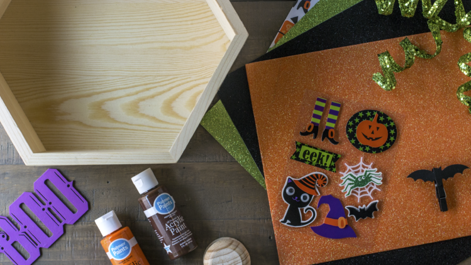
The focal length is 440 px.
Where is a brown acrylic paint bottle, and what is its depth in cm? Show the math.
Pixel: (164, 215)
Edge pixels: (141, 173), (184, 253)
Size in the image = sqrt((184 - 141)**2 + (253 - 173)**2) = 91 px
Real size ~ 10.2 cm
Distance = focal length * real size / size in the image = 440 * 10.2 / 91 = 49.3 cm
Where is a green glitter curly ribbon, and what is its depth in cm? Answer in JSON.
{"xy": [436, 30], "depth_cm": 49.1}
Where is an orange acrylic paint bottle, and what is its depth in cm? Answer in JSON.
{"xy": [127, 258], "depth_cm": 49.4}
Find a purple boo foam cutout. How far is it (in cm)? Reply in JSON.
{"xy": [29, 227], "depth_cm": 51.3}
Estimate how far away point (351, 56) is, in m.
0.51
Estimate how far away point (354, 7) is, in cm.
51.5
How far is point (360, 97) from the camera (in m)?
0.51
